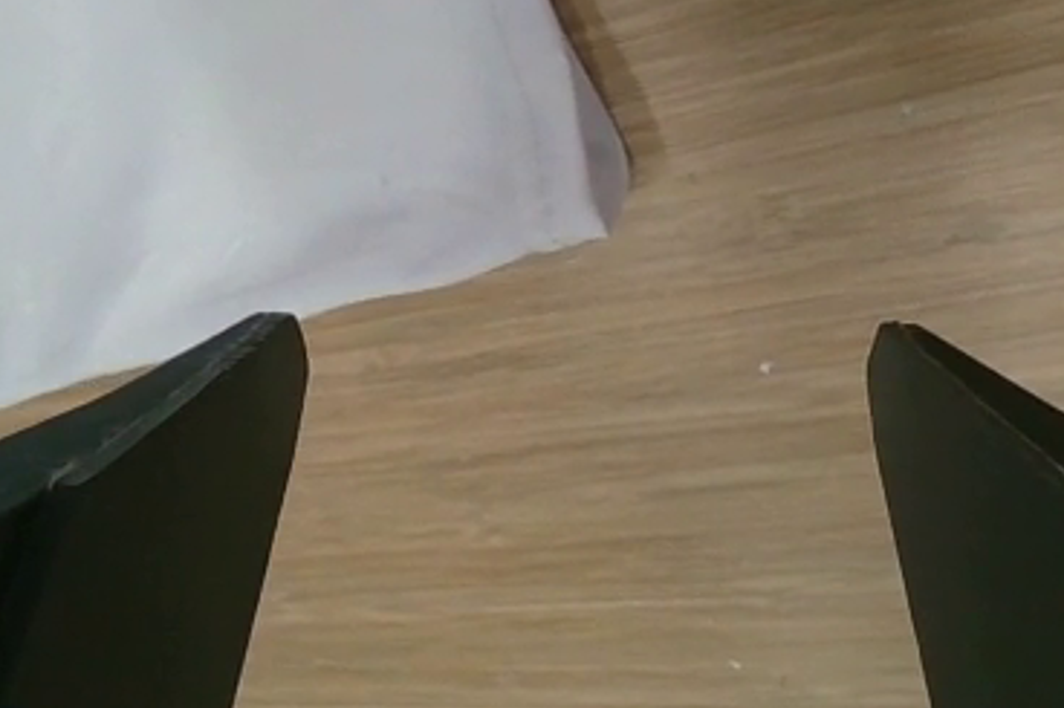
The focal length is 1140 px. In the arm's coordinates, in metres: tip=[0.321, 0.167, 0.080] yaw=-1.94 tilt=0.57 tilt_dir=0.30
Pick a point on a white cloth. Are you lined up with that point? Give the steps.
White cloth: at (111, 15)
Spot straight below the gripper: (722, 175)
Offset right in the image ~ -0.133 m
Offset up in the image ~ 0.017 m
Image right, in the arm's axes = (cos(yaw), sin(yaw)) = (cos(-1.94), sin(-1.94)) = (-0.361, -0.933)
Image up, in the arm's axes = (-sin(yaw), cos(yaw)) = (0.933, -0.361)
Move = offset right * image right + offset up * image up = -0.133 * (-0.361, -0.933) + 0.017 * (0.933, -0.361) = (0.064, 0.118) m
Target = tip + move = (0.321, 0.167) + (0.064, 0.118) = (0.385, 0.285) m
Distance to move = sqrt(0.064**2 + 0.118**2) = 0.134 m
Lined up (within 0.02 m)? 0.134 >= 0.02, so no
